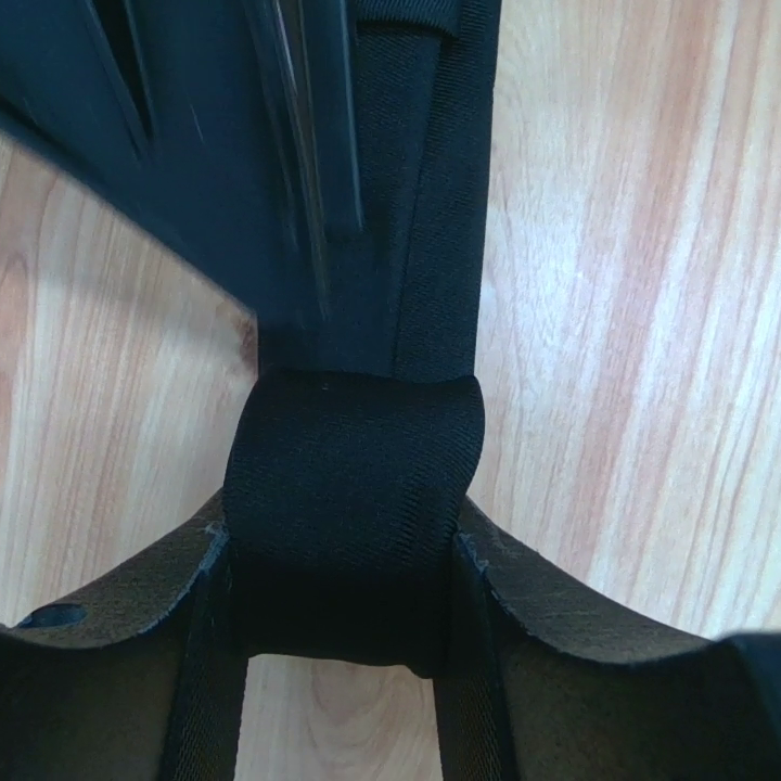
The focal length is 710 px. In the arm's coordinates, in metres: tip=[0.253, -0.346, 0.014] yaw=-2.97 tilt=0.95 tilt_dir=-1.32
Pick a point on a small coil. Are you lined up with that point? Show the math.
Small coil: pixel (355, 463)
Where the gripper would land, going straight down: (343, 486)
Error right in the picture ≈ 0.006 m
Error up in the picture ≈ 0.005 m
Picture right, in the arm's axes = (cos(yaw), sin(yaw)) = (cos(-2.97), sin(-2.97)) = (-0.985, -0.171)
Picture up, in the arm's axes = (-sin(yaw), cos(yaw)) = (0.171, -0.985)
Move = error right × picture right + error up × picture up = 0.006 × (-0.985, -0.171) + 0.005 × (0.171, -0.985) = (-0.005, -0.006) m
Target = tip + move = (0.253, -0.346) + (-0.005, -0.006) = (0.248, -0.352) m
Distance to move = √((-0.005)² + (-0.006)²) = 0.008 m
Lined up (within 0.02 m)? 0.008 < 0.02, so yes
